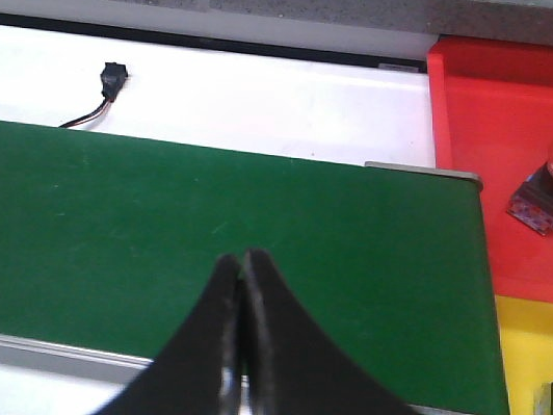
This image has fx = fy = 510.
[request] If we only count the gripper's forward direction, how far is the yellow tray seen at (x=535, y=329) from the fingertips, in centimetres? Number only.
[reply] 19.1
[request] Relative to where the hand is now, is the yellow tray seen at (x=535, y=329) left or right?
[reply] right
